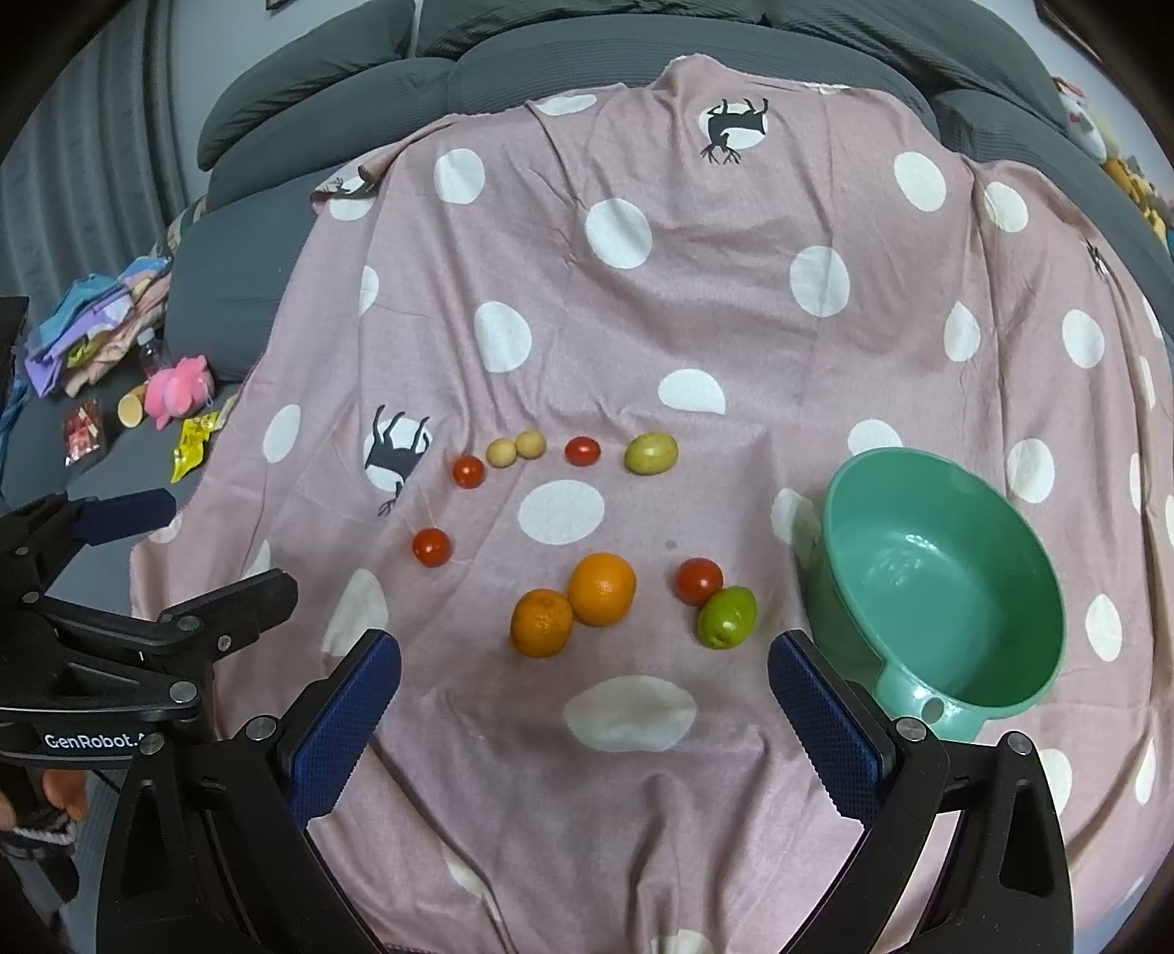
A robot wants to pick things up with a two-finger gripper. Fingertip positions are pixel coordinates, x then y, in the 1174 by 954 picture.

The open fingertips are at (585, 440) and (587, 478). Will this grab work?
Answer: No

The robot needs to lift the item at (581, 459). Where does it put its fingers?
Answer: [[558, 460], [605, 453]]

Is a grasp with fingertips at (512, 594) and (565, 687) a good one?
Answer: Yes

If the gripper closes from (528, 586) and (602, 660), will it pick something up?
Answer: Yes

